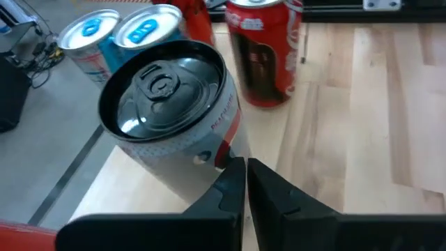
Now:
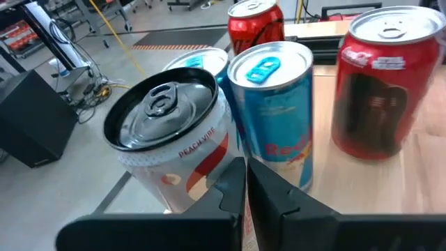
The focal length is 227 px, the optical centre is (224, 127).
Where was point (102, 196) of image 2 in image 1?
[69, 161]
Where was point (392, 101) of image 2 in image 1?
[264, 56]
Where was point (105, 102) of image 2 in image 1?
[61, 64]
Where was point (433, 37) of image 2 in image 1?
[283, 2]
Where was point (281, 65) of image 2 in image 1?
[157, 26]
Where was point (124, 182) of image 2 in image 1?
[91, 145]
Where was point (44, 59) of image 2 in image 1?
out of view
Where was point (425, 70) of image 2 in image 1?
[281, 30]
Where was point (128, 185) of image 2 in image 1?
[96, 148]
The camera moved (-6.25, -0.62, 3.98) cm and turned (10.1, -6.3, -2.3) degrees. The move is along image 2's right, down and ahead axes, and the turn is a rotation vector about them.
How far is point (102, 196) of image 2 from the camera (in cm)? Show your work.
Same point in image 1: (69, 161)
Lens distortion: small
Corrected for the turn = (69, 161) rotated by (-10.1, 6.3, 2.3) degrees = (96, 194)
Shift in x = 96 - 102 = -6 px, too small to triangulate
Estimated depth ~ 146.5 cm
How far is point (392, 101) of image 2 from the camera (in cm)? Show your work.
Same point in image 1: (264, 56)
Lens distortion: small
Corrected for the turn = (264, 56) rotated by (-10.1, 6.3, 2.3) degrees = (290, 99)
Shift in x = 290 - 392 = -102 px
Pixels from centre = 290 - 224 = 66 px
Depth = (focal length * move right - pixels from centre * move ahead) / shift = (227 * (-6.25) - 66 * 3.98) / (-102) = (-1418.75 - 262.68) / (-102) = -1681.43 / (-102) = 16.5 cm
